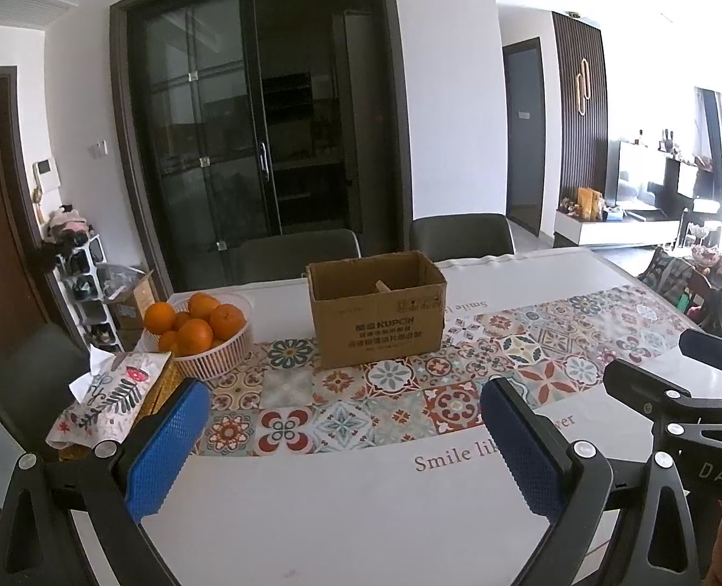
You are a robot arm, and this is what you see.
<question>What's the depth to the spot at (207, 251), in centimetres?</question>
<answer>180</answer>
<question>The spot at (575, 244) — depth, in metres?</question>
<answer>2.45</answer>
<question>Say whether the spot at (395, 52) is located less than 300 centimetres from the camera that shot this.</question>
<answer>yep</answer>
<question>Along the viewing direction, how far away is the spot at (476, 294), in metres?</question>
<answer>0.80</answer>
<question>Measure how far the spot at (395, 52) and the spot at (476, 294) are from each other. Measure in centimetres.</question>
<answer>132</answer>
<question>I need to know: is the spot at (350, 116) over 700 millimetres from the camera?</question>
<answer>yep</answer>
